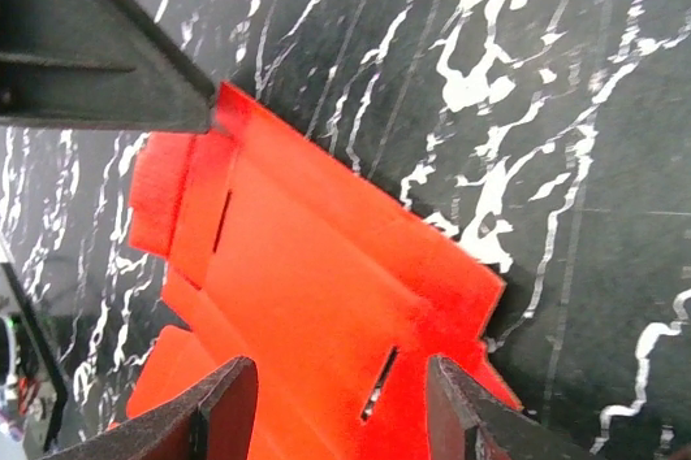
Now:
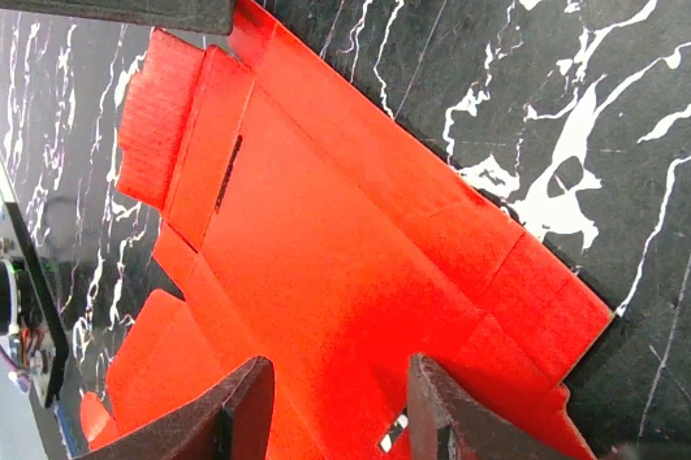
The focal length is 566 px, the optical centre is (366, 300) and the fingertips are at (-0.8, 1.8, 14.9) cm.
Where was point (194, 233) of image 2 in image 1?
[196, 273]
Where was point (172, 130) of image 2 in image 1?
[173, 192]
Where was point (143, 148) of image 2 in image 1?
[150, 208]
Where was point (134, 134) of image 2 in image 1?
[142, 197]
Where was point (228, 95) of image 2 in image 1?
[218, 161]
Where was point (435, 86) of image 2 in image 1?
[394, 162]
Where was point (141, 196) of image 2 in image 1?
[149, 248]
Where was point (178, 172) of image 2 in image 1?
[180, 224]
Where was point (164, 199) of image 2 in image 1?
[169, 248]
